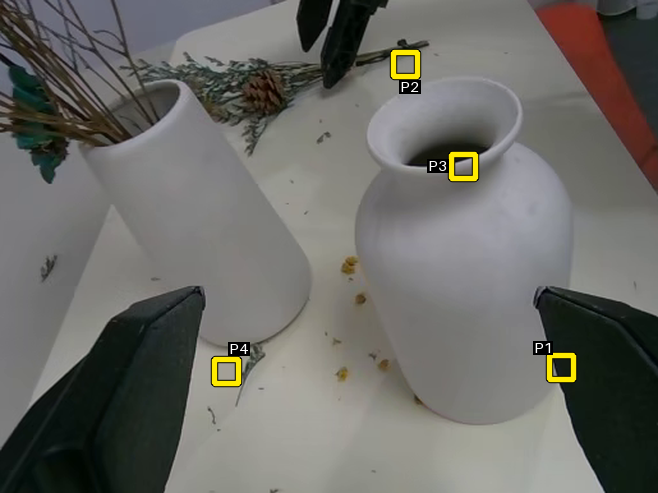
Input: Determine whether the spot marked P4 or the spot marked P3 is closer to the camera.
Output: spot marked P3
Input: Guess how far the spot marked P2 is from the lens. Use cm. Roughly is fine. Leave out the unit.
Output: 45
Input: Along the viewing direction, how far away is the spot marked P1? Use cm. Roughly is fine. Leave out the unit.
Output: 9
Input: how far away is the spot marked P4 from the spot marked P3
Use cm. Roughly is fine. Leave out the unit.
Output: 19
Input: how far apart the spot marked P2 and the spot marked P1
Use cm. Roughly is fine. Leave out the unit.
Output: 41
